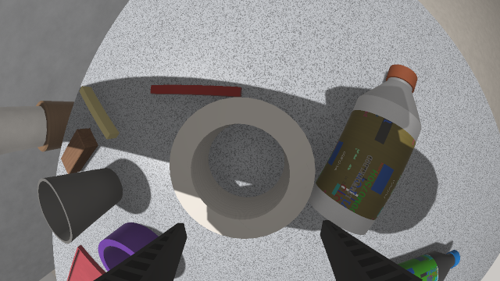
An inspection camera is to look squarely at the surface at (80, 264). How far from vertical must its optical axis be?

0 degrees

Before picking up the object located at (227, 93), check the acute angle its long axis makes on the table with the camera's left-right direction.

5 degrees

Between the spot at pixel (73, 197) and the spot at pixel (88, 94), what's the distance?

14 centimetres

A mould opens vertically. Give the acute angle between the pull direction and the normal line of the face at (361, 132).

58 degrees

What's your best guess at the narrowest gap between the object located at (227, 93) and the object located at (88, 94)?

7 centimetres

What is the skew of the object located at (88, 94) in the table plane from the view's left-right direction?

47 degrees

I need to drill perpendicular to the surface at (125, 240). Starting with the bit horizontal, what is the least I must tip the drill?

1 degree

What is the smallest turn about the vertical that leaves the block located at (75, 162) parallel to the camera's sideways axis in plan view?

37 degrees

